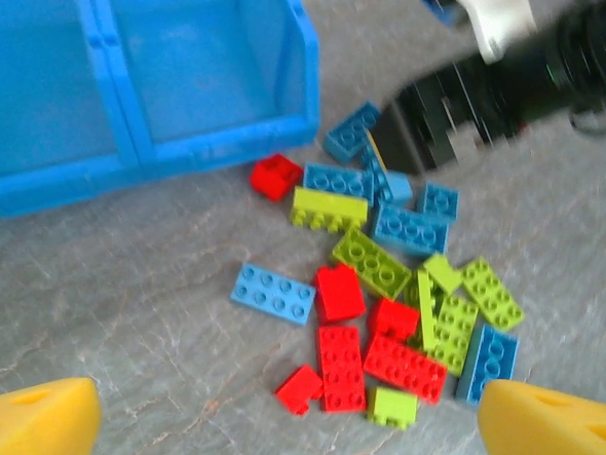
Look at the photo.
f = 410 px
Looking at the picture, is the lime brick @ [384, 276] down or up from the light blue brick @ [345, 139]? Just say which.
down
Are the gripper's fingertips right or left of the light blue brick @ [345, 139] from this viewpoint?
left
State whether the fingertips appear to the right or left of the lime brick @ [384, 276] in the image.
left
